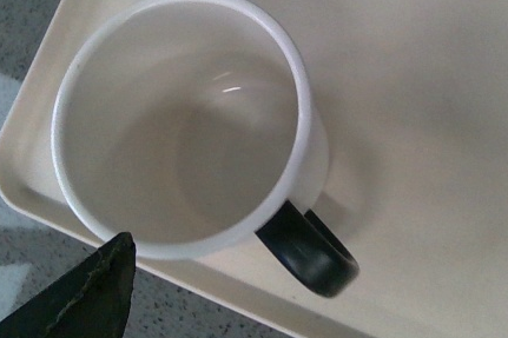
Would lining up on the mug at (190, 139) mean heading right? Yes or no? no
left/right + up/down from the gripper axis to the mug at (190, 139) left by 6.2 centimeters; down by 5.2 centimeters
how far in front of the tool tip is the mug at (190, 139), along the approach 13.9 centimeters
